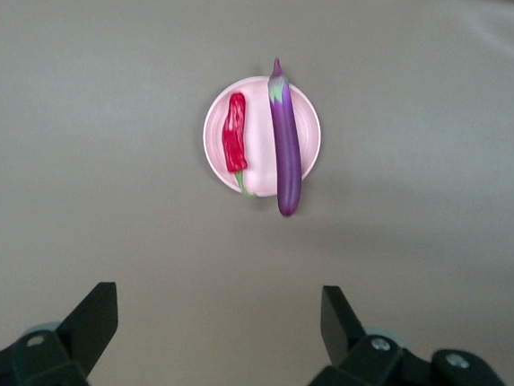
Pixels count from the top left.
How long is a straight line from the fingertips to the purple eggplant at pixel (289, 170) in metres? A rough figure will do.
Approx. 0.40 m

How far forward along the gripper's axis does the red chili pepper at pixel (233, 129) sit relative to the gripper's fingertips in metres? A rough figure will do.
Approx. 0.43 m

image from the wrist: is it up or down to get on the red chili pepper at pixel (233, 129)
Up

